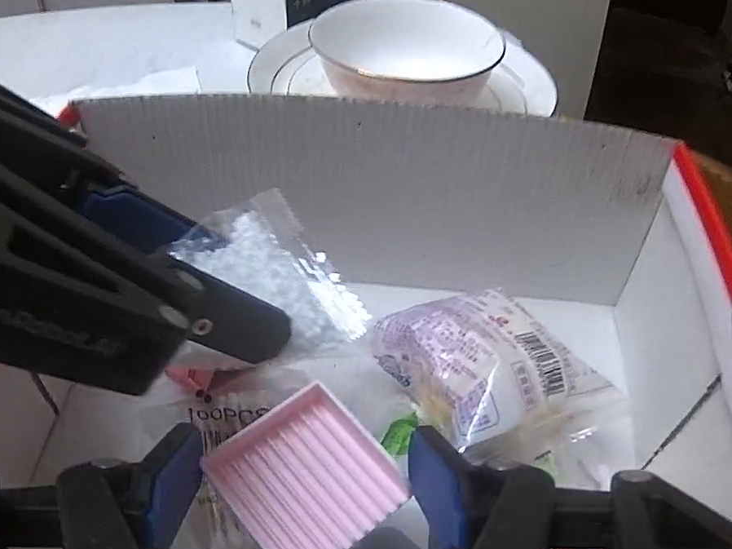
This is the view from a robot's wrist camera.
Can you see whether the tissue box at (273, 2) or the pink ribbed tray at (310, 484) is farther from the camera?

tissue box

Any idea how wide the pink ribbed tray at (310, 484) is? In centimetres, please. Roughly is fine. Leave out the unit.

4

